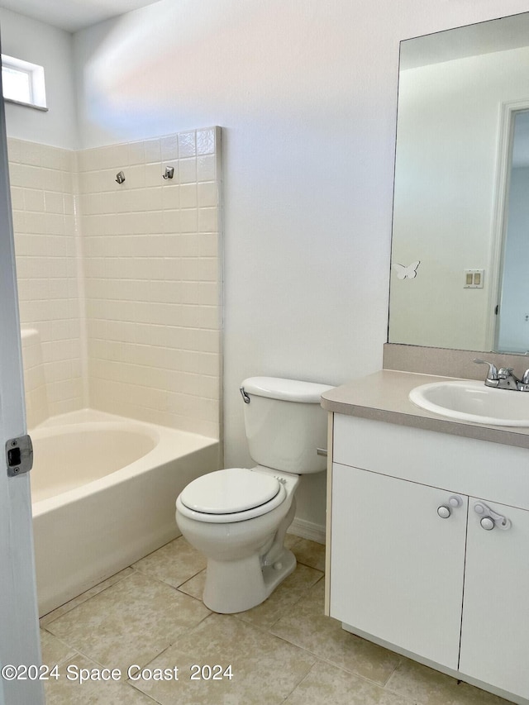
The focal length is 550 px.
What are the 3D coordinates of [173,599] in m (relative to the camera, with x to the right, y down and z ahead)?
(-0.35, 0.95, 2.12)

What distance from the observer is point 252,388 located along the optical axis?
2.32 metres

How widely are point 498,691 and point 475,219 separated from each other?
1.50 m

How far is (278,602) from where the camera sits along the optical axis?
82.6 inches

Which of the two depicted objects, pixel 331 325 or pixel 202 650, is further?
pixel 331 325

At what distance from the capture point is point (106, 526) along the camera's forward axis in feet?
7.32

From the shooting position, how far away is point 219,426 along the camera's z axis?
273 centimetres

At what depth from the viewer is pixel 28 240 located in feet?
9.45

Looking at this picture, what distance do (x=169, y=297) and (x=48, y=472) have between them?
1.08 meters

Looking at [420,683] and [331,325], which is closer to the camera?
[420,683]

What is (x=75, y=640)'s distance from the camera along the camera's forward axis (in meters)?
1.88

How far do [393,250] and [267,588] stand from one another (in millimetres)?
1397

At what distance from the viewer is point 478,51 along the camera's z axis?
6.16 ft

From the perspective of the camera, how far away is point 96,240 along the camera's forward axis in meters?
3.04

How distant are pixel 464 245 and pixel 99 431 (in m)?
2.04

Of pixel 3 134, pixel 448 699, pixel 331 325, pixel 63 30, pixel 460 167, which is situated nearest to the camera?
pixel 3 134

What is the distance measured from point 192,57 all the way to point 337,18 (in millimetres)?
753

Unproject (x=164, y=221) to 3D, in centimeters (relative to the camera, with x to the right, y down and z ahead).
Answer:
(-50, -66, 274)

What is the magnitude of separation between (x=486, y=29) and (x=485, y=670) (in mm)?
2005

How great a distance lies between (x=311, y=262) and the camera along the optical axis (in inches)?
92.8

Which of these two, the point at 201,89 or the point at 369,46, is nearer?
the point at 369,46

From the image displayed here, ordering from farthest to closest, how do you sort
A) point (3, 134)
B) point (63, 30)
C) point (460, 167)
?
1. point (63, 30)
2. point (460, 167)
3. point (3, 134)

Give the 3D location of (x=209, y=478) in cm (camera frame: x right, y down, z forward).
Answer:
(-22, 49, 215)
